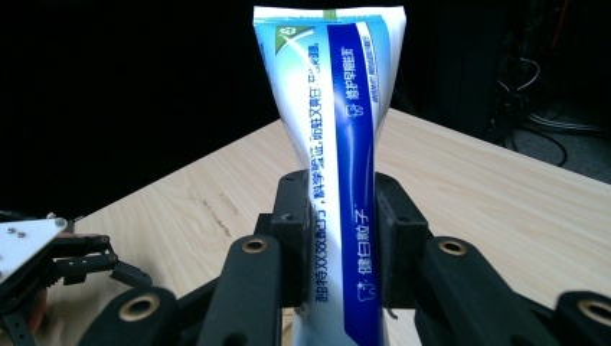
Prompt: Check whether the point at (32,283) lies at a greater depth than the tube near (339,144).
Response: yes

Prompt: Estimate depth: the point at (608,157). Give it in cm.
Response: 124.8 cm

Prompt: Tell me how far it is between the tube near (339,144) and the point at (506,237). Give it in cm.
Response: 28.7 cm

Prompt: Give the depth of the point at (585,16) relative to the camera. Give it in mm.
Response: 1350 mm

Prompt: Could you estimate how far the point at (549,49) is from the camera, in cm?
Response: 140.9 cm

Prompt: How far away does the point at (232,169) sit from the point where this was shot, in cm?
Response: 48.2 cm

